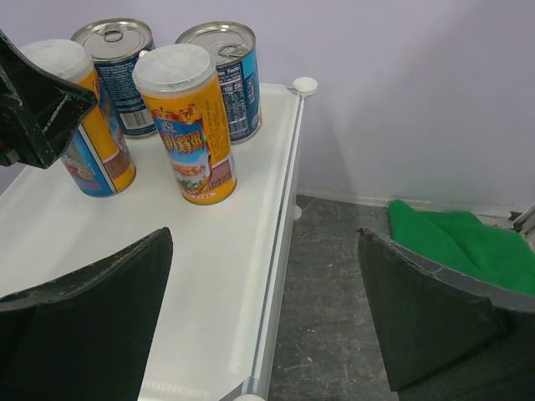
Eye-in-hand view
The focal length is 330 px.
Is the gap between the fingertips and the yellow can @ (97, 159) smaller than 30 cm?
yes

